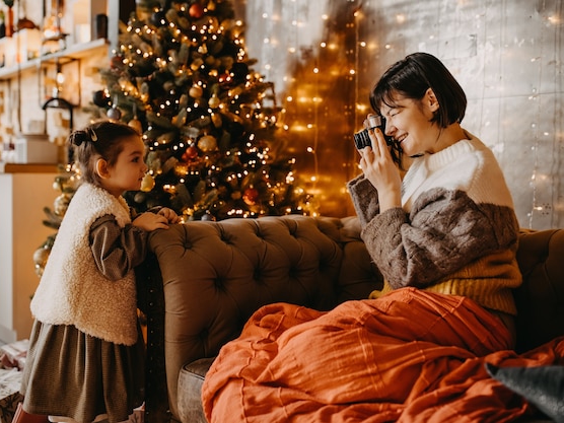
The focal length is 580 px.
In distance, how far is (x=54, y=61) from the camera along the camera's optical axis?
4508 mm

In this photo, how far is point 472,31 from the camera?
239 cm

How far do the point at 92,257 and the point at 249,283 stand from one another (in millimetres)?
453

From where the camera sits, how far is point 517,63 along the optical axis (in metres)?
2.27

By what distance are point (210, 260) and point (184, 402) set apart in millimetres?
386

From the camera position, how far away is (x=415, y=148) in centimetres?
159

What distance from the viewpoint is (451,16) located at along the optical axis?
2.46 meters

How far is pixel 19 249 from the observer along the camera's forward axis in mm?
3455

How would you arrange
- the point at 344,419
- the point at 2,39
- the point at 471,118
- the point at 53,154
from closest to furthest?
the point at 344,419, the point at 471,118, the point at 53,154, the point at 2,39

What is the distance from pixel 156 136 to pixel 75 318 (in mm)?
1221

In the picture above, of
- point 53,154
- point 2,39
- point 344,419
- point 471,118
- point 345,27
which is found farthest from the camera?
point 2,39

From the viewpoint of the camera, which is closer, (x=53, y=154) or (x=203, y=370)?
(x=203, y=370)

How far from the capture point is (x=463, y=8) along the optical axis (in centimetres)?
243

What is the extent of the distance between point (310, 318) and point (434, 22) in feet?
5.28

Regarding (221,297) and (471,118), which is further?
(471,118)

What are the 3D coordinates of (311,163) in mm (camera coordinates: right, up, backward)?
(172, 273, -3303)

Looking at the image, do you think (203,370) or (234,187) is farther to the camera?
(234,187)

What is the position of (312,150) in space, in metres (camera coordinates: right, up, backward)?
(0.18, 0.35, -3.30)

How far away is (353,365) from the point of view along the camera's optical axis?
1171 mm

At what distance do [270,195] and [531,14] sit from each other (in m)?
1.33

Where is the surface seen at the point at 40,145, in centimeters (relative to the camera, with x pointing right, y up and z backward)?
(-165, 45, -393)

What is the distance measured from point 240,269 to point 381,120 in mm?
594

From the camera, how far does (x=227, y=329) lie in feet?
5.42
